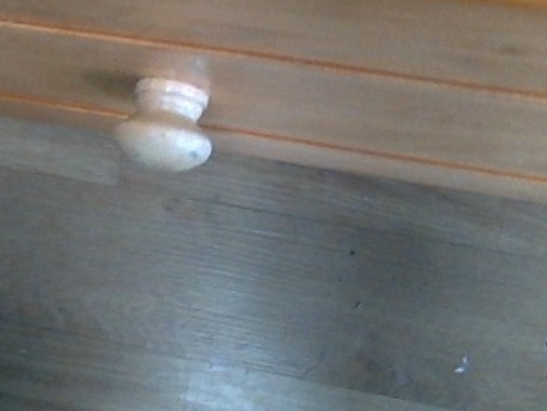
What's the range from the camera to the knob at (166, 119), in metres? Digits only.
0.173
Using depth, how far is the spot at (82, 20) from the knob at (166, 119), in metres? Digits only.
0.035
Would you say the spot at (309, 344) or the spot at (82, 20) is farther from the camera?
spot at (309, 344)
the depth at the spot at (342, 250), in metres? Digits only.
0.515
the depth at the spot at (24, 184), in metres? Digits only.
0.528
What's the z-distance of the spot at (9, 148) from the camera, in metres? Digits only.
0.532
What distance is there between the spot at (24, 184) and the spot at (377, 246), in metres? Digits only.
0.262
